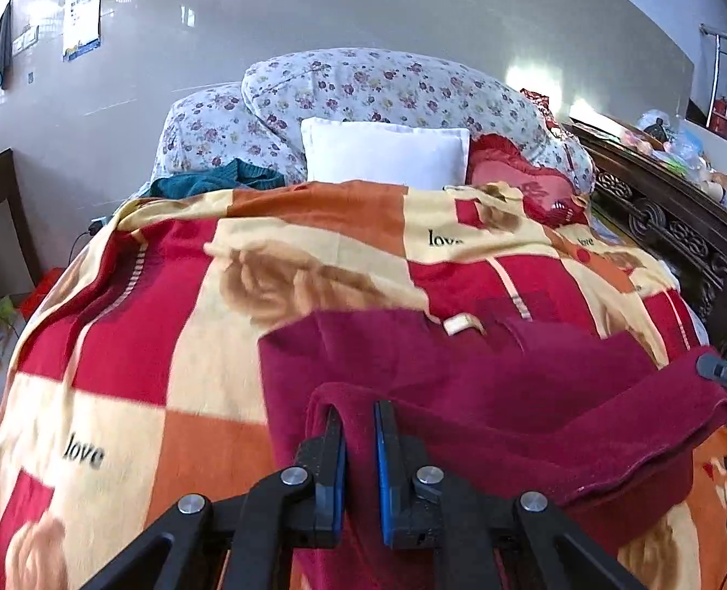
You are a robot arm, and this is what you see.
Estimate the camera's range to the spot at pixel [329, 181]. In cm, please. 71
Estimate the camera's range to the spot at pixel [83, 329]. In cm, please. 26
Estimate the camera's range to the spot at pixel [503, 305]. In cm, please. 40
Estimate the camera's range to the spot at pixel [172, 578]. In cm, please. 4
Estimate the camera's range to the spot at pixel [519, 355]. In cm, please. 26
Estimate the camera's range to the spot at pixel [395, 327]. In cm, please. 29
